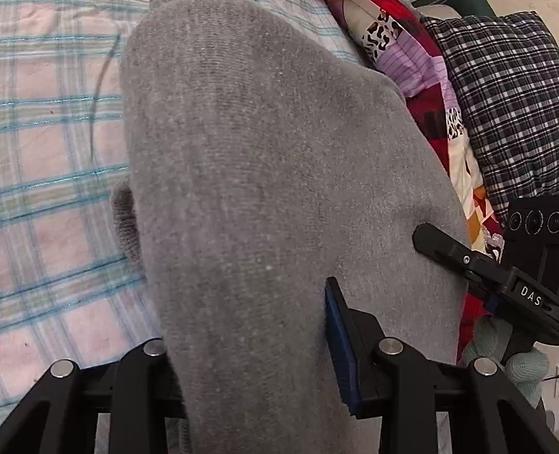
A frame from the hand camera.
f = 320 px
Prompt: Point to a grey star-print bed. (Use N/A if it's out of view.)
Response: N/A

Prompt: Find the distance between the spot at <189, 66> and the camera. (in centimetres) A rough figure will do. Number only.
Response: 6

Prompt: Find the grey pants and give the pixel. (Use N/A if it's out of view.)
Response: <274, 189>

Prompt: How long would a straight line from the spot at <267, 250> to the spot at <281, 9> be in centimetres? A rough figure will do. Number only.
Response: 26

